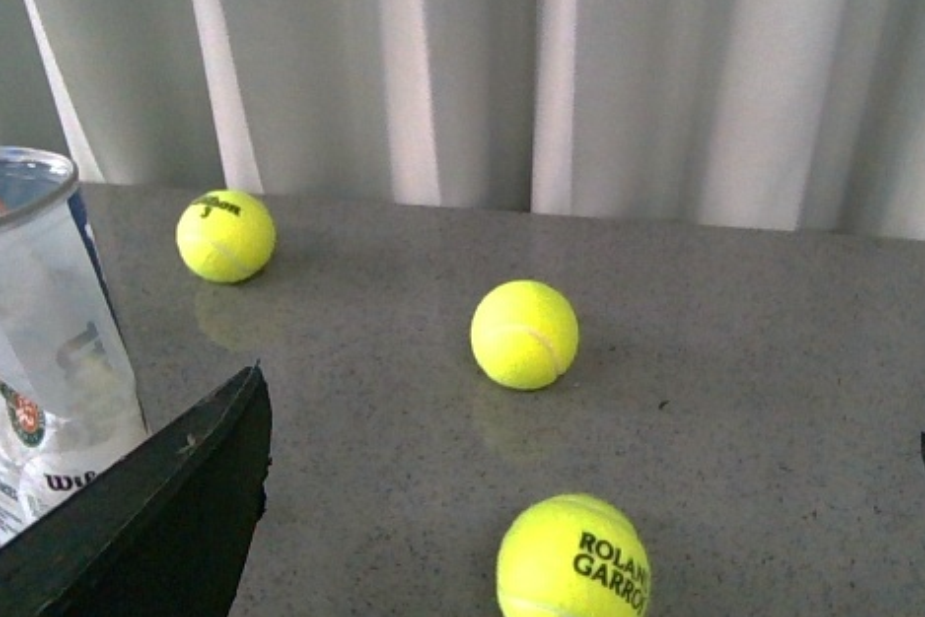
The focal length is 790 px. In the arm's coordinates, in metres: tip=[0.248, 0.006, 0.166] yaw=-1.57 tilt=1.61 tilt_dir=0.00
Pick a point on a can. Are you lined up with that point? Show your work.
Can: at (18, 326)
Spot straight below the gripper: below the picture
Gap right in the picture ≈ -0.180 m
Gap up in the picture ≈ 0.137 m
Picture right, in the arm's axes = (cos(yaw), sin(yaw)) = (cos(-1.57), sin(-1.57)) = (0.001, -1.000)
Picture up, in the arm's axes = (-sin(yaw), cos(yaw)) = (1.000, 0.001)
Move = gap right × picture right + gap up × picture up = -0.180 × (0.001, -1.000) + 0.137 × (1.000, 0.001) = (0.137, 0.180) m
New position = tip + move = (0.248, 0.006) + (0.137, 0.180) = (0.385, 0.186) m
Length of the move = √(0.137² + 0.180²) = 0.226 m
Lined up (within 0.02 m)? 0.226 ≥ 0.02, so no
